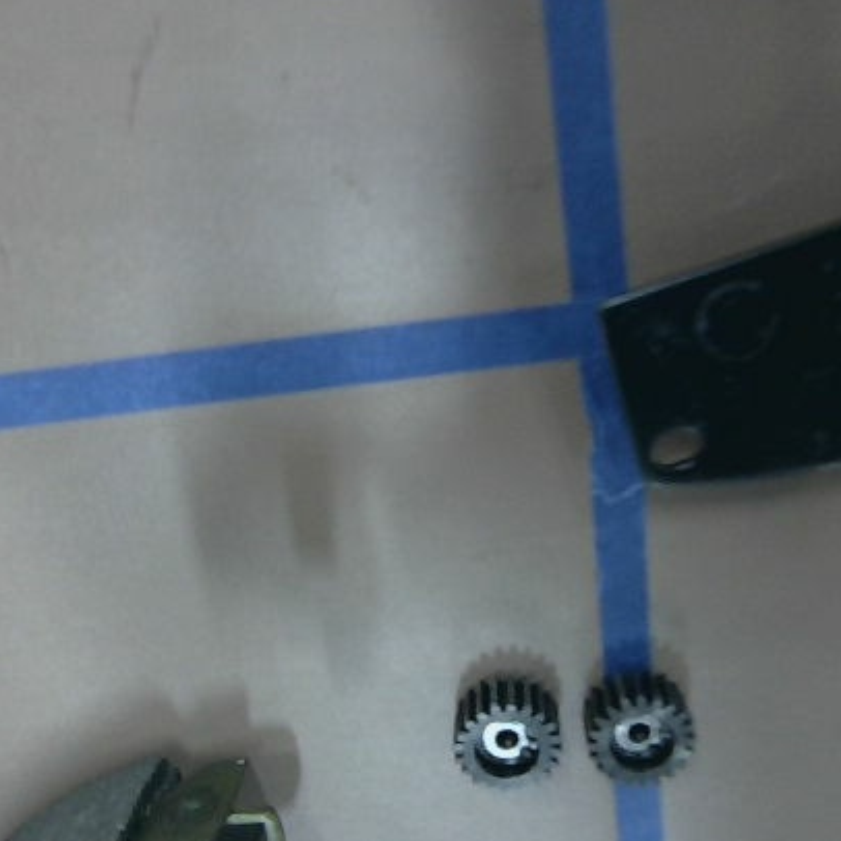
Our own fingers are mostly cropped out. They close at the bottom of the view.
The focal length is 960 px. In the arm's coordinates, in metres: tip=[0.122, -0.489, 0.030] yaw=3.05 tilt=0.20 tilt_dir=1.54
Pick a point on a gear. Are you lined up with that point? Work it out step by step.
Gear: at (639, 723)
Where the gripper would land: (542, 730)
Error right in the picture ≈ 0.020 m
Error up in the picture ≈ 0.000 m
Picture right, in the arm's axes = (cos(yaw), sin(yaw)) = (cos(3.05), sin(3.05)) = (-0.996, 0.091)
Picture up, in the arm's axes = (-sin(yaw), cos(yaw)) = (-0.091, -0.996)
Move = error right * picture right + error up * picture up = 0.020 * (-0.996, 0.091) + 0.000 * (-0.091, -0.996) = (-0.020, 0.002) m
Goal = tip + move = (0.122, -0.489) + (-0.020, 0.002) = (0.102, -0.487) m
Distance to move = sqrt((-0.020)^2 + 0.002^2) = 0.02010 m
Lined up (within 0.02 m)? 0.02010 >= 0.02, so no
